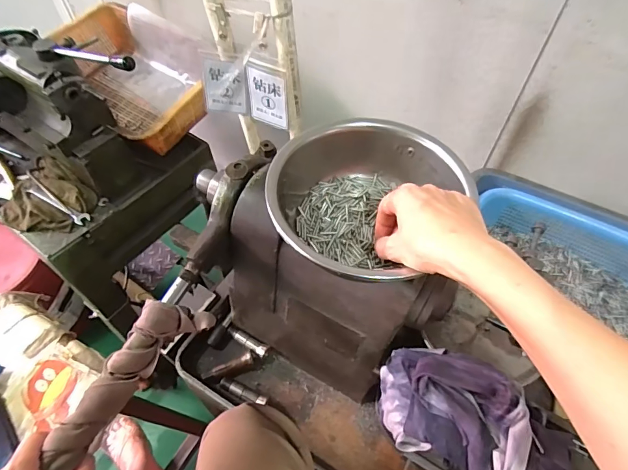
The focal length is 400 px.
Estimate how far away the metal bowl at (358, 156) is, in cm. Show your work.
Edges: (264, 197), (477, 197)
True size: about 19.8 cm
Size in the image = 477 - 264 = 213 px
Depth = focal length * true size / size in the image = 400 * 19.8 / 213 = 37.2 cm
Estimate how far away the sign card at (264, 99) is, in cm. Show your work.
Edges: (248, 59), (287, 130)
True size: about 11.3 cm
Size in the image = sqrt((287 - 248)^2 + (130 - 59)^2) = 81 px
Depth = focal length * true size / size in the image = 400 * 11.3 / 81 = 55.8 cm
